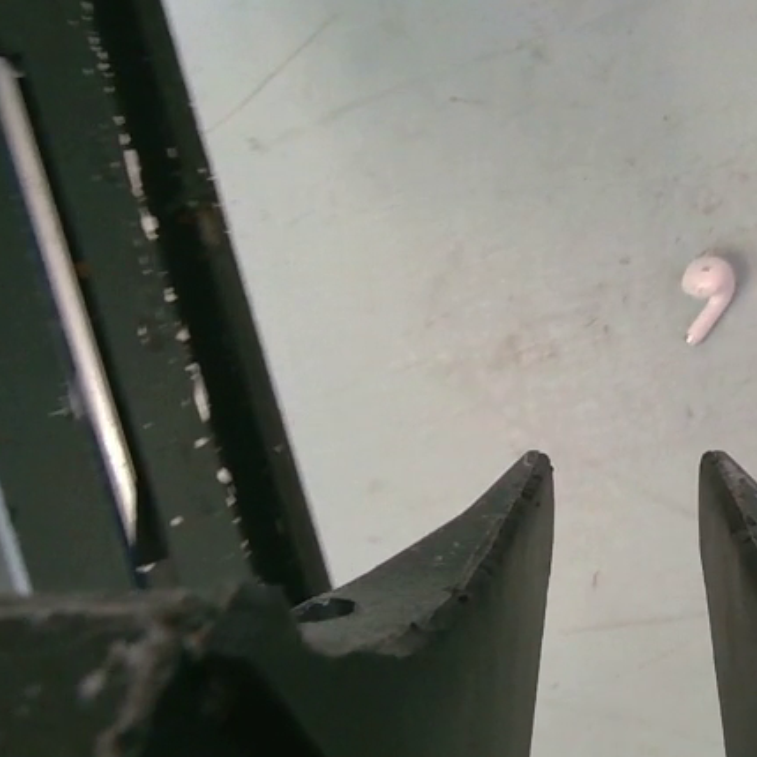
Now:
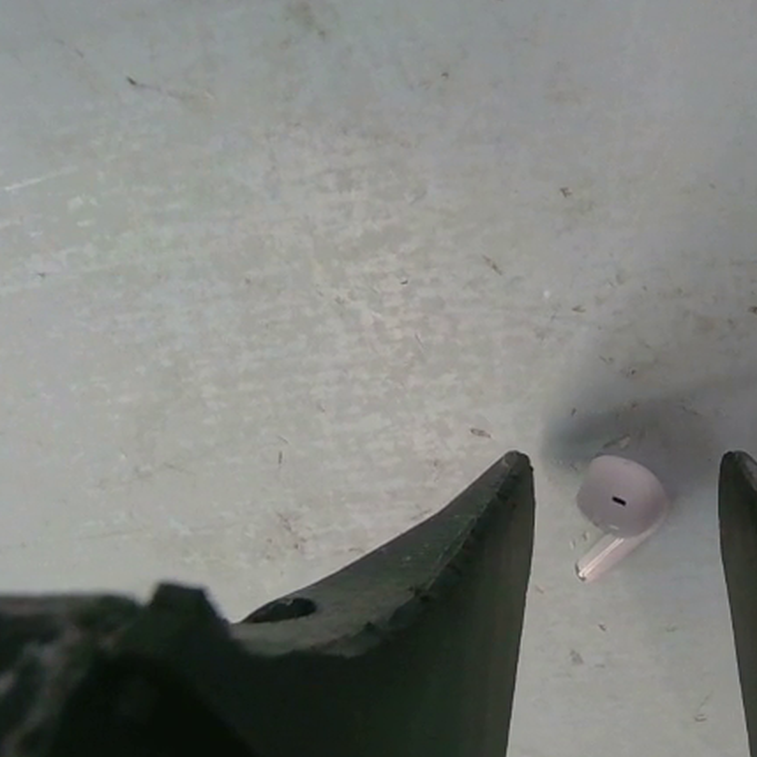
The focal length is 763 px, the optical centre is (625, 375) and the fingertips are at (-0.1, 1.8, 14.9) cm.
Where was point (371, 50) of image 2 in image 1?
[569, 65]
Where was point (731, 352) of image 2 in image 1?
out of view
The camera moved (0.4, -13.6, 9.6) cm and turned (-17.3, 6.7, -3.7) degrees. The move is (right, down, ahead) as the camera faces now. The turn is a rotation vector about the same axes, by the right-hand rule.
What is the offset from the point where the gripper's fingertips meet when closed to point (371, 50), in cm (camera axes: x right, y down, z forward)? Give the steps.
In image 1: (569, 65)
Lens distortion: small
Corrected for the turn = (569, 65) rotated by (17.3, -6.7, 3.7) degrees = (490, -268)
Parallax in y = -268 - 50 = -318 px
Pixels from centre = -268 - 375 = -643 px
Depth = (focal length × move down - pixels from centre × move ahead) / parallax = (763 × (-13.6) - (-643) × 9.6) / (-318) = (-10376.8 - (-6172.8)) / (-318) = -4204 / (-318) = 13.2 cm
Right of the camera = (x - centre x) × depth / focal length = (371 - 625) × 13.2 / 763 = -4.4 cm
Down from the camera = (y - centre y) × depth / focal length = (50 - 375) × 13.2 / 763 = -5.6 cm
From the fingertips = (right, down, depth) - fingertips = (-4.4, -5.6, 13.2) - (-0.1, 1.8, 14.9) = (-4.3, -7.4, -1.7) cm
Between the fingers? no
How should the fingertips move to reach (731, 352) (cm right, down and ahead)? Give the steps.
In image 1: out of view, so can't triangulate
Estimated depth ≈ 14.4 cm
Right of the camera = (x - centre x) × depth / focal length = (731 - 625) × 14.4 / 763 = 2.0 cm
Down from the camera = (y - centre y) × depth / focal length = (352 - 375) × 14.4 / 763 = -0.4 cm
From the fingertips = (right, down, depth) - fingertips = (2.0, -0.4, 14.4) - (-0.1, 1.8, 14.9) = (2.1, -2.2, -0.5) cm
Between the fingers? maybe
